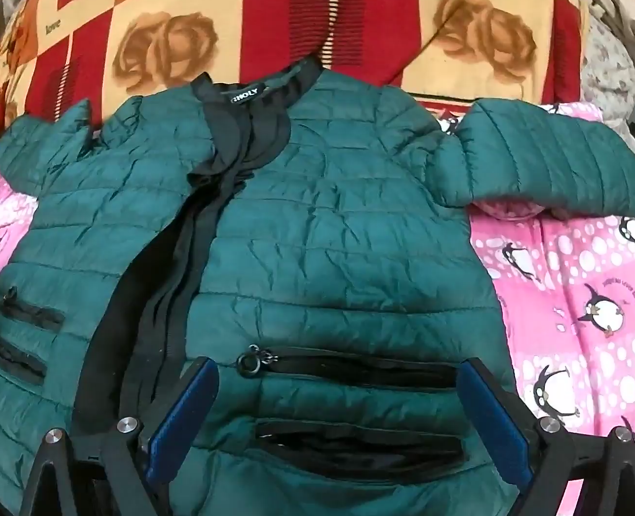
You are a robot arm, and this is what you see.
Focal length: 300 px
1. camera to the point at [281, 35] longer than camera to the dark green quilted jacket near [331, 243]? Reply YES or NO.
YES
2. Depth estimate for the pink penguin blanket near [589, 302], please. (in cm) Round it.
21cm from the camera.
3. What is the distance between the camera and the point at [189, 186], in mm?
About 248mm.
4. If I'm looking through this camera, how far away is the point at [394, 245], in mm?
Maybe 212mm.
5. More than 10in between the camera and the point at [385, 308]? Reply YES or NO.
NO
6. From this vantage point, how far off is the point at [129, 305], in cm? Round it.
Estimated at 16cm.
